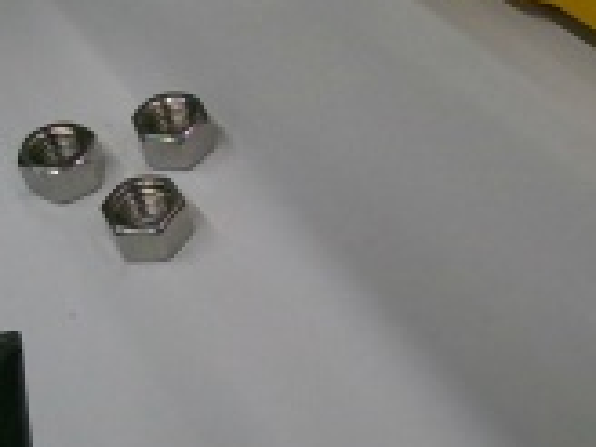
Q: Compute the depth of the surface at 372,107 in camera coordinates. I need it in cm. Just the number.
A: 25.1
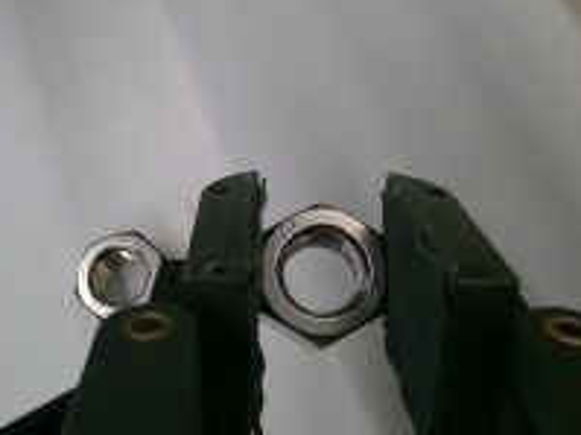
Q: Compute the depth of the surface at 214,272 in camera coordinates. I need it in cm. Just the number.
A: 7.8
